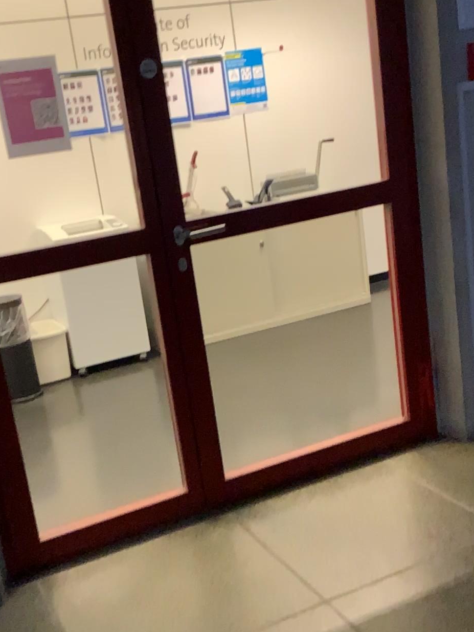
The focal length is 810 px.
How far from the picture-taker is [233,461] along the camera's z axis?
3.37m

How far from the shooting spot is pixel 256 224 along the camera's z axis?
314 centimetres

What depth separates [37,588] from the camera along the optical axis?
2.68 metres

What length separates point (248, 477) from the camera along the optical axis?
121 inches

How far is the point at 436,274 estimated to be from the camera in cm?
323

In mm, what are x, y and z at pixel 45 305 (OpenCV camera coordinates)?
(-1158, -68, 4865)

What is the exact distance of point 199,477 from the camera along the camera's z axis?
118 inches

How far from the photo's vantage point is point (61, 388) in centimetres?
487

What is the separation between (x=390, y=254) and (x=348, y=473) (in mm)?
891

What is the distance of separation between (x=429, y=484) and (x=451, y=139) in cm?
131

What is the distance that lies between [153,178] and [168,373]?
0.69m

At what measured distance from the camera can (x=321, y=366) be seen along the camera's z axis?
4.66 meters

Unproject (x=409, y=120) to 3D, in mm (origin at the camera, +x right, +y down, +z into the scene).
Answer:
(659, -746, 3126)

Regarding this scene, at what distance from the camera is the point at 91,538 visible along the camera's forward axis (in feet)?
9.40

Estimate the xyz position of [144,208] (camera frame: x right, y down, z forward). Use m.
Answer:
(-0.32, -0.37, 2.79)

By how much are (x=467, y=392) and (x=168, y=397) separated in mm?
1300
